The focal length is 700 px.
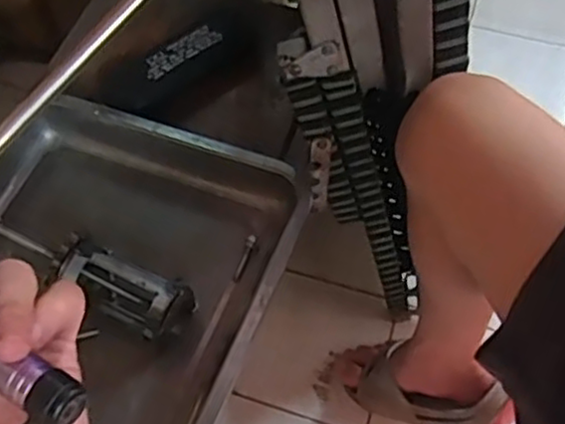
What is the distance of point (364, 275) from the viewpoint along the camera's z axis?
3.394ft

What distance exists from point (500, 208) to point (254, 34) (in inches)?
14.71

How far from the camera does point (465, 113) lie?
46.6 centimetres

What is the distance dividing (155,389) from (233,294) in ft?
0.322

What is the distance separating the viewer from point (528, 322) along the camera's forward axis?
0.473 metres

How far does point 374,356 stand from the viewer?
0.928 m

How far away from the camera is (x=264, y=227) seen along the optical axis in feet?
1.980

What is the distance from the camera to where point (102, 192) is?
0.634 metres

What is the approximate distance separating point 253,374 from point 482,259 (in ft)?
1.754

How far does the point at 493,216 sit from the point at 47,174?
40.8 cm

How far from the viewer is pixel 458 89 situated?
48.7cm

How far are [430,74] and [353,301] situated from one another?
519 millimetres

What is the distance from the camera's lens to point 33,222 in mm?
622

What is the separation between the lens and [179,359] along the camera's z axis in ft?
1.832

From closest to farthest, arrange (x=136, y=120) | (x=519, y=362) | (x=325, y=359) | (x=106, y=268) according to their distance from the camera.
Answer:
1. (x=519, y=362)
2. (x=106, y=268)
3. (x=136, y=120)
4. (x=325, y=359)

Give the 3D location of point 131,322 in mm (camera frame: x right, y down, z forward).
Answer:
(-121, 89, 559)

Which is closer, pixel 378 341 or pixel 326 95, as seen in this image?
pixel 326 95

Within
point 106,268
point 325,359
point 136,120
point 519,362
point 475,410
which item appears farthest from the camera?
point 325,359

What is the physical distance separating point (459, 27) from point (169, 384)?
1.151 ft

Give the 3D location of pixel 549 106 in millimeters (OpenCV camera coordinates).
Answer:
(459, -182, 1196)

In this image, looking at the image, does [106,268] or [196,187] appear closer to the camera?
[106,268]

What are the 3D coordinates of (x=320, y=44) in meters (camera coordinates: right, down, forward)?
(0.028, -0.124, 0.515)
